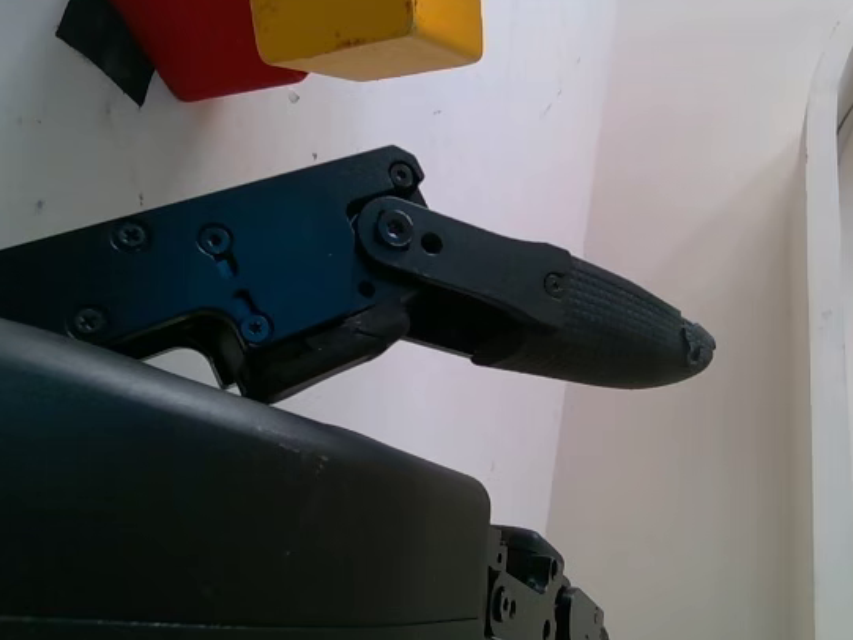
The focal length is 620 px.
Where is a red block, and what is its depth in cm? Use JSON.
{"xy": [182, 2], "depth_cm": 16.6}
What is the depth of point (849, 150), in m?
0.600
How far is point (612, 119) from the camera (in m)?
0.691
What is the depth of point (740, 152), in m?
0.613
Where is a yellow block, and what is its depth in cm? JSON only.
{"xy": [353, 14], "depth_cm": 14.7}
